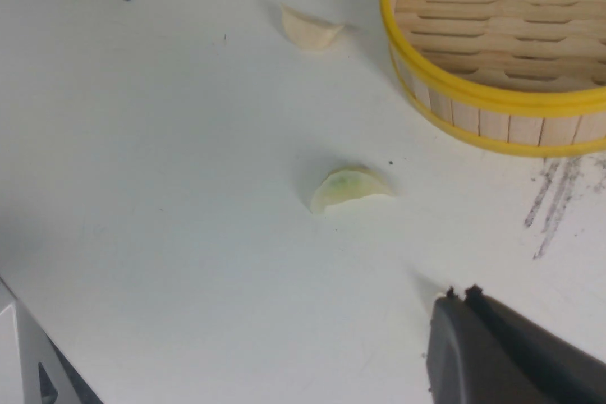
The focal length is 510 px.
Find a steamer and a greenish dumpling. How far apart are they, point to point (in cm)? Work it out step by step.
Steamer: pixel (489, 95), depth ≈ 30.3 cm
Greenish dumpling: pixel (350, 189), depth ≈ 37.5 cm
Gap across the image ≈ 8.6 cm
Depth gap = 37.5 - 30.3 = 7.2 cm
Distance = √(gap across the image² + depth gap²) = √(8.6² + 7.2²) = 11.2 cm
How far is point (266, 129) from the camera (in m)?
0.435
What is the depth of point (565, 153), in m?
0.333
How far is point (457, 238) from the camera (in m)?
0.343
